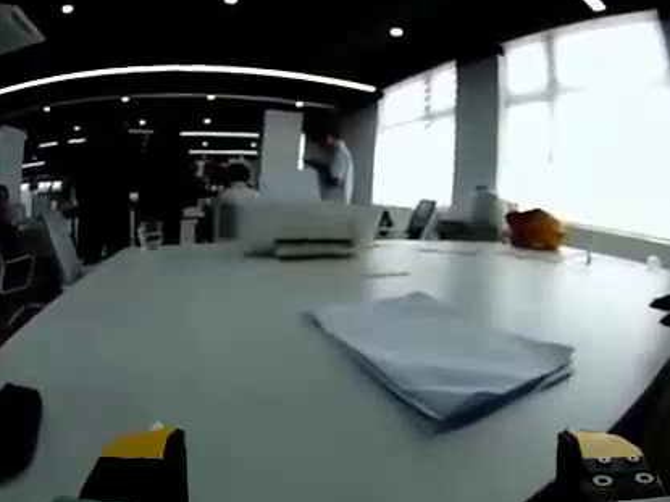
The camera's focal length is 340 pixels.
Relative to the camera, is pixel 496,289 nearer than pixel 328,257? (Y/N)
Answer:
Y
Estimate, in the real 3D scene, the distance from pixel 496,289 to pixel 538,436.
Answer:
Estimated: 0.491 metres.
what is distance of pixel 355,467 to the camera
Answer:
That's 0.175 metres.
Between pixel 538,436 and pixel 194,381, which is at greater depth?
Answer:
Pixel 194,381.
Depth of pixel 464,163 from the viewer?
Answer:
Estimated at 3.195 metres.
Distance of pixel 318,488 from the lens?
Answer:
Depth: 0.157 metres.
